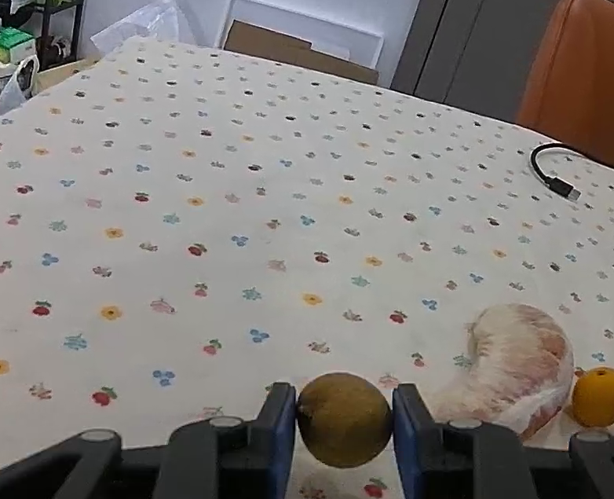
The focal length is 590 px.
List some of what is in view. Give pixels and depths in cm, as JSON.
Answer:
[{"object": "counter", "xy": [118, 246], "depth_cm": 23.6}, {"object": "brown fruit", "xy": [344, 431], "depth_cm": 13.5}]

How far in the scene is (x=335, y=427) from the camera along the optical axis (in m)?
0.14

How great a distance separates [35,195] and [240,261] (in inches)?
4.00

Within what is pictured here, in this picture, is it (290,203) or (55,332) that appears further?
(290,203)

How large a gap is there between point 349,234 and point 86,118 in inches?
6.70

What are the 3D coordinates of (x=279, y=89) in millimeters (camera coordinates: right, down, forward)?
(-22, -123, 438)

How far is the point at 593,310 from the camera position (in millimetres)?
288

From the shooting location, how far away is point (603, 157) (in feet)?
2.00

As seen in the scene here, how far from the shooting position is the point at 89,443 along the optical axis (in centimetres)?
9.2

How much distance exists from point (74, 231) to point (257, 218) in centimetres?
8.7

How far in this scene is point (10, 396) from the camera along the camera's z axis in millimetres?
162

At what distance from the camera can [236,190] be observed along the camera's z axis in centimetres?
29.7

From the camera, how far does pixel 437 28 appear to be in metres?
1.56

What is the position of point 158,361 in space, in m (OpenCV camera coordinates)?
(-0.051, 0.038, 0.193)

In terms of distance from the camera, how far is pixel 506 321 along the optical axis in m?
0.24

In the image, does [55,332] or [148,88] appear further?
[148,88]

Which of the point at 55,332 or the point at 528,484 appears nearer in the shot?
the point at 528,484

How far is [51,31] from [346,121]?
157.6 cm
